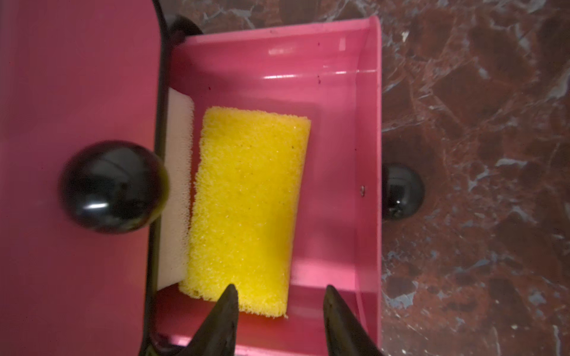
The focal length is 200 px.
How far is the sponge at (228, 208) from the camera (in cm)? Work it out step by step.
True size ≈ 6.6 cm
Edges: (193, 204), (295, 218)
Size in the image = √((295 − 193)² + (218 − 204)²) = 103 px
Depth = focal length × true size / size in the image = 200 × 6.6 / 103 = 12.8 cm
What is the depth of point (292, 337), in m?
0.115
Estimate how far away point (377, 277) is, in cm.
9.4
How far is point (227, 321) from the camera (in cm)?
7.6
